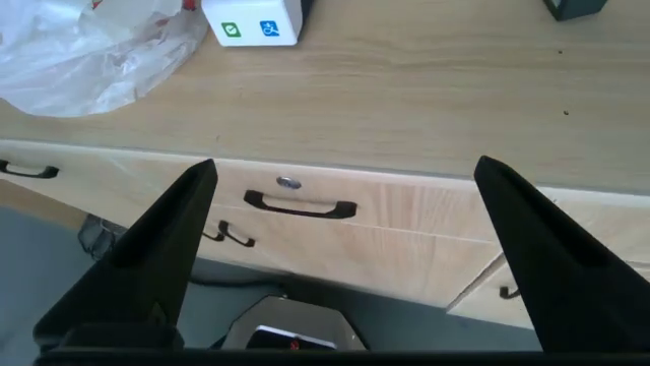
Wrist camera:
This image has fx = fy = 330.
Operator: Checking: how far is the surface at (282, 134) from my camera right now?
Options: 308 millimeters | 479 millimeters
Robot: 308 millimeters
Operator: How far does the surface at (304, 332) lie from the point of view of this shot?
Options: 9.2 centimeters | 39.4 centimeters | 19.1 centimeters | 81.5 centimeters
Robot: 81.5 centimeters
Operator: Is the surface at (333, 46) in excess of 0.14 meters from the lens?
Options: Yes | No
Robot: Yes
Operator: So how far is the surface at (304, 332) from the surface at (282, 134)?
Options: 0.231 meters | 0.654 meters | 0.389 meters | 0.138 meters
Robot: 0.654 meters
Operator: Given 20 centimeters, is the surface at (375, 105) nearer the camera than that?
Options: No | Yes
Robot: No
